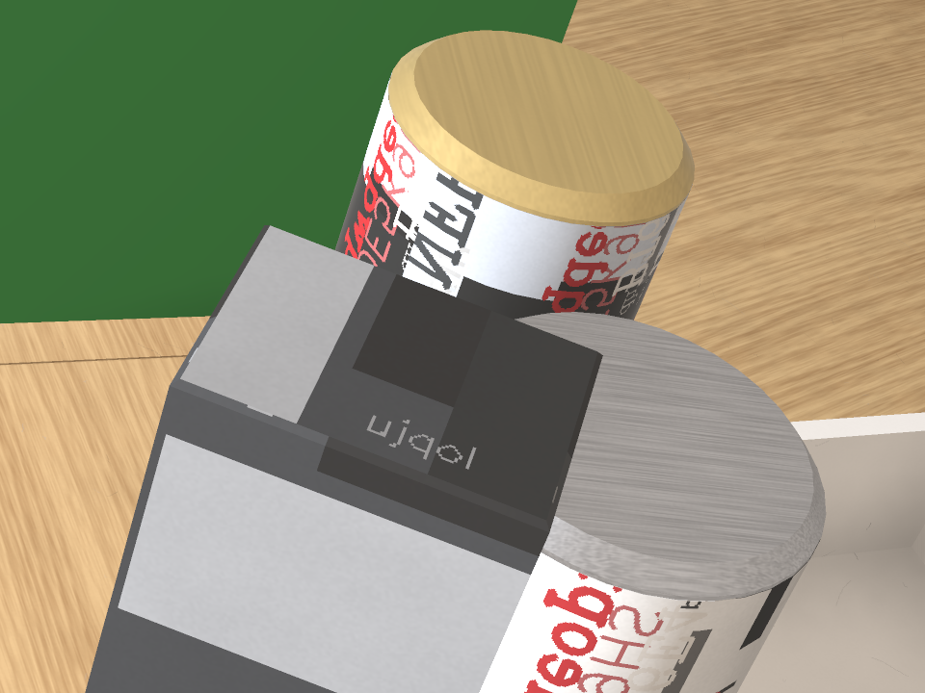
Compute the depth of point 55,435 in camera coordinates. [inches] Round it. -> 20
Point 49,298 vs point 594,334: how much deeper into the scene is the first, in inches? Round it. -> 20
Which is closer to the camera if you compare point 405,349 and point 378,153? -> point 405,349
